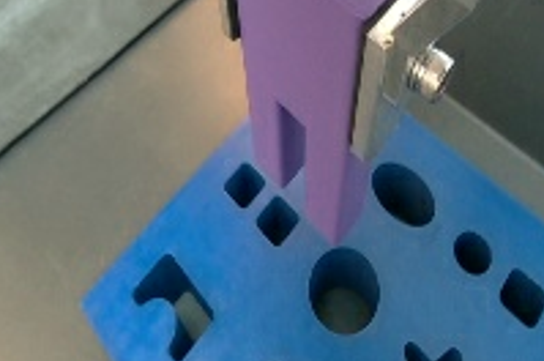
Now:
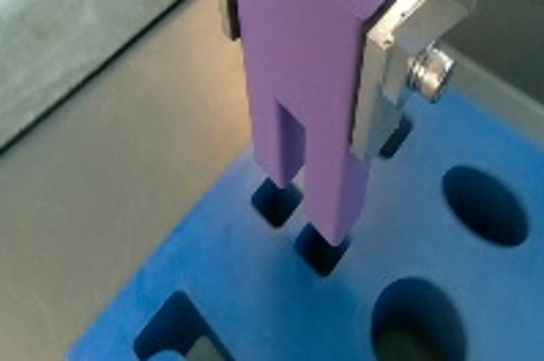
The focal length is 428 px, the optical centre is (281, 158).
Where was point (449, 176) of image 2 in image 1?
[379, 171]
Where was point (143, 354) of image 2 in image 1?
[140, 300]
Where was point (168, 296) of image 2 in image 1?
[158, 258]
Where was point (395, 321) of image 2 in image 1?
[335, 281]
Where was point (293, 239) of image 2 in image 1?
[256, 216]
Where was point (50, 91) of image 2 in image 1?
[60, 87]
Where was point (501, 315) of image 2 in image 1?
[406, 276]
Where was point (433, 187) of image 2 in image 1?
[366, 178]
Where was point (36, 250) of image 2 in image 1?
[52, 221]
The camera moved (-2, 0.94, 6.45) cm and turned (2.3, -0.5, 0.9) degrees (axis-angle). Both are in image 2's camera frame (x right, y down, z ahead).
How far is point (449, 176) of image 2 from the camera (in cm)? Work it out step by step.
Same point in image 1: (379, 171)
Lens distortion: small
With the camera's turn undone = (379, 171) rotated by (-2.3, 0.5, -0.9) degrees = (383, 187)
Disparity in x = 383 - 449 = -66 px
Pixels from centre = 383 - 281 = 102 px
Depth = (focal length · move right - pixels from centre · move ahead) / disparity = (428 · (-2) - 102 · 6.45) / (-66) = (-856 - 657.9) / (-66) = -1513.9 / (-66) = 22.9 cm
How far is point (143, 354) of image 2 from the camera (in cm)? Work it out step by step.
Same point in image 1: (140, 300)
Lens distortion: small, but non-square pixels can throw off triangulation
Depth ≈ 20.9 cm
